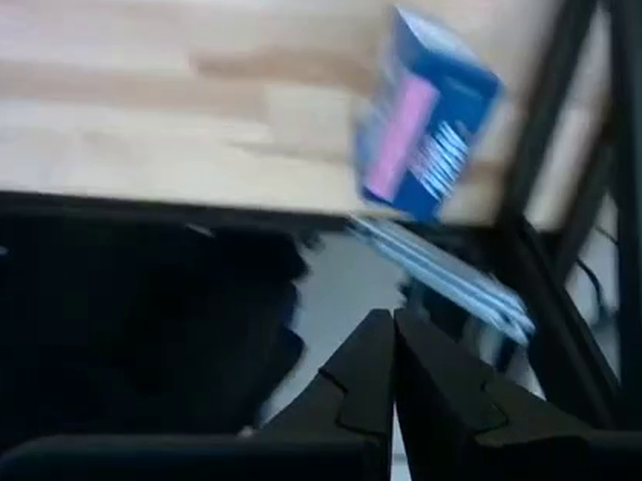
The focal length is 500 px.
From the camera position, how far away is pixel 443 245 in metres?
0.38

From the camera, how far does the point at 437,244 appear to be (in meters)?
0.38

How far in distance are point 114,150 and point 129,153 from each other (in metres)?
0.01

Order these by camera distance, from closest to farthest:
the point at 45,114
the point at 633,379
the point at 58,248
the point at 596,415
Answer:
the point at 633,379
the point at 596,415
the point at 45,114
the point at 58,248

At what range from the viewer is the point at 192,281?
43.5 cm

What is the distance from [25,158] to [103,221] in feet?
0.22

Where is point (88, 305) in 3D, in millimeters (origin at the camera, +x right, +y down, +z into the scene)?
(-194, 55, 430)

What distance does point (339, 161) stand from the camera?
1.194ft

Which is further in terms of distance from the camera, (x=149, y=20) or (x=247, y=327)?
(x=247, y=327)

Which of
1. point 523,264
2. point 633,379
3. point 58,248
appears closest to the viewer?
point 633,379

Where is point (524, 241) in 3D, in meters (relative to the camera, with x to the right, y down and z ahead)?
(0.144, 0.001, 0.345)

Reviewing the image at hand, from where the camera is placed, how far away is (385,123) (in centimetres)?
22.9

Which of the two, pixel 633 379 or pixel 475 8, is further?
pixel 475 8

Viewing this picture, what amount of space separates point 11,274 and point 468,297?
36.1 cm

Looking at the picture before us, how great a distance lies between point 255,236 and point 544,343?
22.9cm

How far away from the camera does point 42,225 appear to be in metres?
0.41

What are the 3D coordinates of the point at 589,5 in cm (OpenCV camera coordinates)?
(15.3, -13.4, 27.7)

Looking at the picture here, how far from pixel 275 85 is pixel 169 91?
70 millimetres

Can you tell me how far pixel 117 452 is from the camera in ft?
0.12

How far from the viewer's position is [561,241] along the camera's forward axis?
0.37 metres

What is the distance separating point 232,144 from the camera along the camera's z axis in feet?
1.18

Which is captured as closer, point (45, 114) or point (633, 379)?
point (633, 379)

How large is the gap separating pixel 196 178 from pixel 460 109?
22.4 cm
